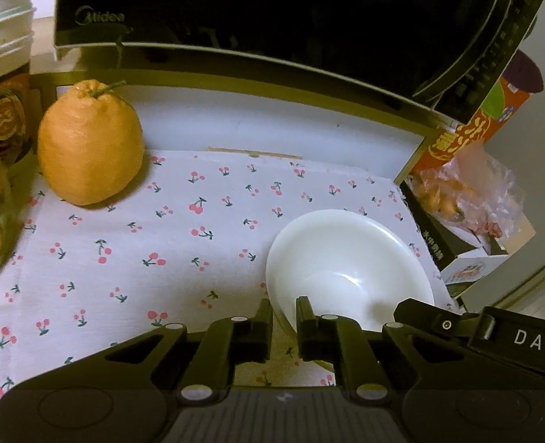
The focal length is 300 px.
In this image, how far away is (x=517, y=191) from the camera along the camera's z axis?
0.461m

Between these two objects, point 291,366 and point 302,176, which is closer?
point 291,366

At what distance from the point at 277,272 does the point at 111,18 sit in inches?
8.71

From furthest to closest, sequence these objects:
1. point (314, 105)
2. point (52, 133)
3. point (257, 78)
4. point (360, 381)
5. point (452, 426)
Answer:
point (314, 105) → point (257, 78) → point (52, 133) → point (360, 381) → point (452, 426)

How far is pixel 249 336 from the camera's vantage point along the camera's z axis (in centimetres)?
9.9

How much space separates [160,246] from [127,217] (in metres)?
0.040

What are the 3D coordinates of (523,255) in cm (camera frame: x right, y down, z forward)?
(60.5, 7.4, 52.5)

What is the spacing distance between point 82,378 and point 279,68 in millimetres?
315

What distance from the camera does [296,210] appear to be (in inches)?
11.56

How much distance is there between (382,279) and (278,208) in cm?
12.1

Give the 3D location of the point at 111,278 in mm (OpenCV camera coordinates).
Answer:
(-116, 40, 189)

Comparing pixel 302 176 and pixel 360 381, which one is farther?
pixel 302 176

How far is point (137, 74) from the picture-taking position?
23.9cm

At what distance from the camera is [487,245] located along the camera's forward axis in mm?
529

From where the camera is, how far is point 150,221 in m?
0.231

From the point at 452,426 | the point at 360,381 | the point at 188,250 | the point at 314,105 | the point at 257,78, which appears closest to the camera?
the point at 452,426

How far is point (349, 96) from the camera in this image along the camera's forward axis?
1.040ft

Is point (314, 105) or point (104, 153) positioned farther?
point (314, 105)

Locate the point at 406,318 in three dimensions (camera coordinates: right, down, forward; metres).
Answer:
(0.076, 0.055, 0.150)

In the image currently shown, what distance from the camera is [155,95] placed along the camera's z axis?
260mm

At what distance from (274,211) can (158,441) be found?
248 millimetres

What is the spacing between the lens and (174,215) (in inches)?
9.57

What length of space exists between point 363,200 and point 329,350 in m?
0.265
